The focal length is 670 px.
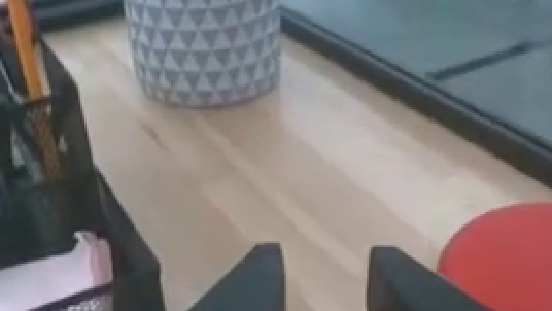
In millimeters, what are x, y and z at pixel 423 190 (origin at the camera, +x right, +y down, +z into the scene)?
(99, 24, 452)

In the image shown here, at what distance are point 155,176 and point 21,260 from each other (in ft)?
0.42

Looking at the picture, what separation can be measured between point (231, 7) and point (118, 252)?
225 millimetres

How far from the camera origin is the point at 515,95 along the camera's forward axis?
7.818 ft

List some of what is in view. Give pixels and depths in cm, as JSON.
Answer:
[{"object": "orange pencil", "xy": [21, 19], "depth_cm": 39.0}]

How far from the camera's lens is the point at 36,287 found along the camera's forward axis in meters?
0.35

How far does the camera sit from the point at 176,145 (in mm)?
511

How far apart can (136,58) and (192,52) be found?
61 millimetres

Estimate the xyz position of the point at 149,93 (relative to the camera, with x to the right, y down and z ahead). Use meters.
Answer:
(-0.110, -0.053, 0.574)

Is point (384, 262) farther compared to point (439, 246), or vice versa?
point (439, 246)

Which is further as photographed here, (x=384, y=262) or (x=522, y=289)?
(x=522, y=289)

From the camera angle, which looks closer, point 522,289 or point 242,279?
point 242,279

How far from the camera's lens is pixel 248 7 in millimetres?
522

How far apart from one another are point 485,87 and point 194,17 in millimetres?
2110

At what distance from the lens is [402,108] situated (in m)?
0.55

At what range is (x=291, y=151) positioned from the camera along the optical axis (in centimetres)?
50.1

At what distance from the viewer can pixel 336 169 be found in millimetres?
477

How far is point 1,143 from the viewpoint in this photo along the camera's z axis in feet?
1.23
